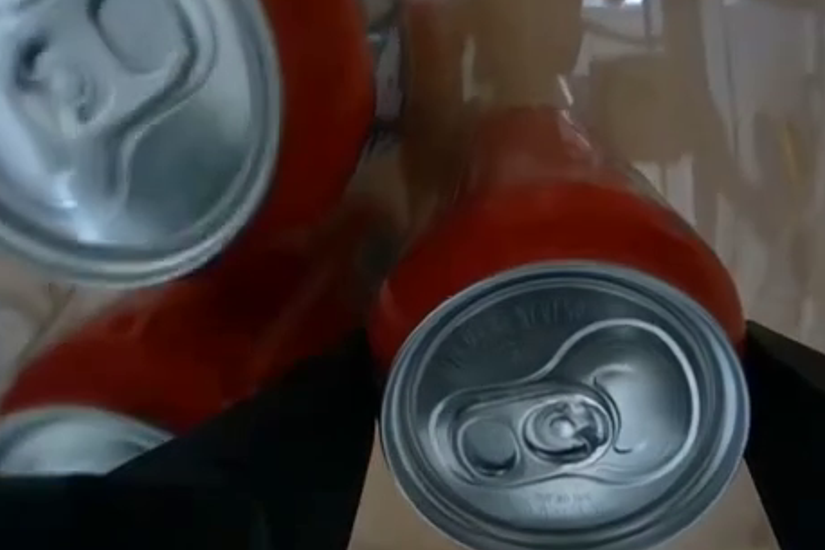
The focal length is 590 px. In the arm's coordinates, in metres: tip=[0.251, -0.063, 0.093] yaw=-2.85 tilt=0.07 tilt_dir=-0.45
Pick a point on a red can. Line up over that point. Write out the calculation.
Red can: at (562, 383)
Where the gripper would land: (539, 354)
Gap right in the picture ≈ 0.002 m
Gap up in the picture ≈ 0.009 m (measured in the arm's xy plane; from this camera angle, the point appears below the landing spot)
Picture right, in the arm's axes = (cos(yaw), sin(yaw)) = (cos(-2.85), sin(-2.85)) = (-0.958, -0.287)
Picture up, in the arm's axes = (-sin(yaw), cos(yaw)) = (0.287, -0.958)
Move = gap right × picture right + gap up × picture up = 0.002 × (-0.958, -0.287) + 0.009 × (0.287, -0.958) = (0.001, -0.009) m
Target = tip + move = (0.251, -0.063) + (0.001, -0.009) = (0.252, -0.072) m
Distance to move = √(0.001² + (-0.009)²) = 0.009 m
Lined up before moving (within 0.02 m)? 0.009 < 0.02, so yes
